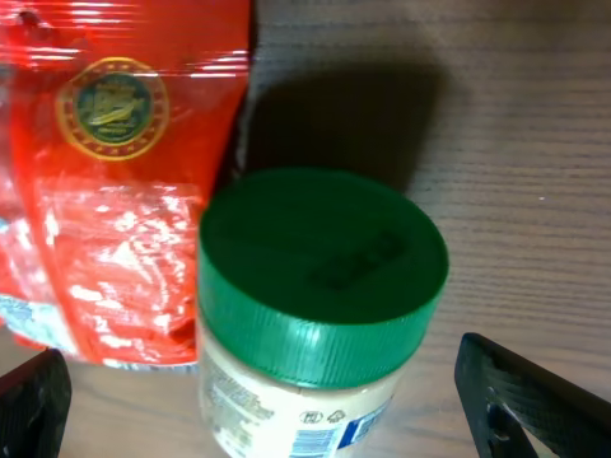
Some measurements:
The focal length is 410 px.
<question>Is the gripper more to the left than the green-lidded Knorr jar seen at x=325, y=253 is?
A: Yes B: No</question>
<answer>A</answer>
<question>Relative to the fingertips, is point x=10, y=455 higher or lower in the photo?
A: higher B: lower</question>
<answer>B</answer>
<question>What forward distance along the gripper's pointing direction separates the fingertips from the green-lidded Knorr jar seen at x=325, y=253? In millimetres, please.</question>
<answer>19 mm</answer>
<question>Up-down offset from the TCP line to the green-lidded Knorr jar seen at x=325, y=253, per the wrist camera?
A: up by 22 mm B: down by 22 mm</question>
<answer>A</answer>
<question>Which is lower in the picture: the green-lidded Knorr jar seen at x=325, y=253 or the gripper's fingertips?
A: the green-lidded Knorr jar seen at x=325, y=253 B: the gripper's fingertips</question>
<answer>B</answer>
